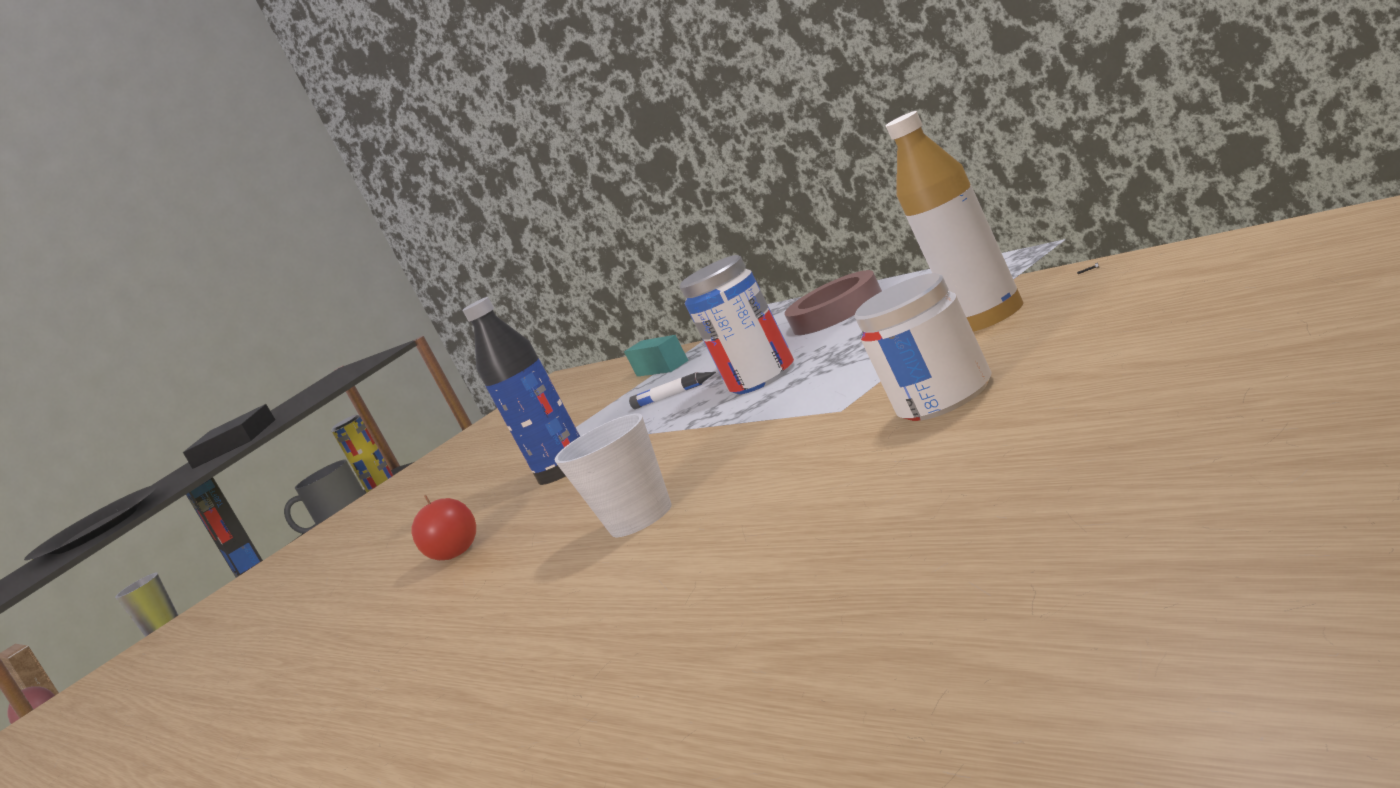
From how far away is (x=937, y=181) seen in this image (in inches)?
53.15

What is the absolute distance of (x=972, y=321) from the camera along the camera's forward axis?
4.549ft

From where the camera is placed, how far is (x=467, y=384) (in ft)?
18.140

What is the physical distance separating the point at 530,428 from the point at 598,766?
0.718m

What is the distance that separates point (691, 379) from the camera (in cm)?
169.7

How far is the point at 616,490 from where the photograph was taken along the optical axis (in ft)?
4.243

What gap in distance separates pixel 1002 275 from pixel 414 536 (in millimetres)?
614

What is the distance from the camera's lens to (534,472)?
1.621 meters

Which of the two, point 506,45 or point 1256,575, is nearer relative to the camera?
point 1256,575

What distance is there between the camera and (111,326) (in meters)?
4.591

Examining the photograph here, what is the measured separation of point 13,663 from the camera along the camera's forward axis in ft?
8.128

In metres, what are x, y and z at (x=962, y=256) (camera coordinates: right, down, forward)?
(0.234, -0.122, 1.366)

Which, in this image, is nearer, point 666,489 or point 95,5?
point 666,489

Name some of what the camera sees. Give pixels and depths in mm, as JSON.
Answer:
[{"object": "block", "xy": [656, 356], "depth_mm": 1846}, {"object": "bottle", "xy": [951, 226], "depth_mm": 1359}]

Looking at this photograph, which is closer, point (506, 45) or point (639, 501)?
point (639, 501)

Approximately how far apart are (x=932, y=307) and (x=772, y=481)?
0.644 feet

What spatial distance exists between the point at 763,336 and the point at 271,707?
58.9 centimetres

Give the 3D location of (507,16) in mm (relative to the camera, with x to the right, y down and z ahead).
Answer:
(-582, -1142, 4639)
